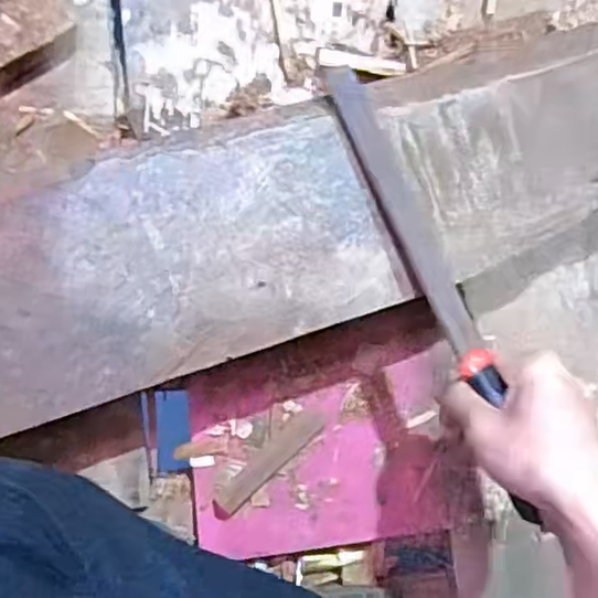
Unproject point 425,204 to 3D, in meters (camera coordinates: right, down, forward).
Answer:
(0.080, -0.059, 0.460)

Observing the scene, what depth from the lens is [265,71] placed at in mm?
549

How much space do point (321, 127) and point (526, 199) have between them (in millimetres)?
144

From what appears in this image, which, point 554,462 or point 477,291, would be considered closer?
point 554,462

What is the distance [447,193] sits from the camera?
0.473 meters

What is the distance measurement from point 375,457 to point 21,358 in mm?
264

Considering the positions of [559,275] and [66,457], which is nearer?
[66,457]

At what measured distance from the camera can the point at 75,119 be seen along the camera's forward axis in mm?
517

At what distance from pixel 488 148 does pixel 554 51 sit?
94mm

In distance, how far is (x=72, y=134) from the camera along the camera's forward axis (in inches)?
20.30

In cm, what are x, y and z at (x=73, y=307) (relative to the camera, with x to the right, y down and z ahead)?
(-13.2, 0.5, 42.1)

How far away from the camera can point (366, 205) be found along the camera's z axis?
1.506 feet

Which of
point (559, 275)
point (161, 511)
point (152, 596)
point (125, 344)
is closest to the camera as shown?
point (152, 596)

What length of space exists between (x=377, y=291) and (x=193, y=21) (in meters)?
0.253

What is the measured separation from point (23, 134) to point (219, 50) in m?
0.154

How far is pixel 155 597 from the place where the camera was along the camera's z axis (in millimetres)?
363

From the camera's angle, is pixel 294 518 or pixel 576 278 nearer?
pixel 294 518

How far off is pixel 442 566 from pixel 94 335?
0.332 meters

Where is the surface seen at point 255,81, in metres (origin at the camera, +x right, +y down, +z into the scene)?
(-0.033, -0.163, 0.548)

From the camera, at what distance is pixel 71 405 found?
1.363ft

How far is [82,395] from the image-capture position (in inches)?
16.41

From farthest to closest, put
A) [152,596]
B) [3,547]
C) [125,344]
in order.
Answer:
1. [125,344]
2. [152,596]
3. [3,547]

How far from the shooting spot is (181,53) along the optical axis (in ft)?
1.769
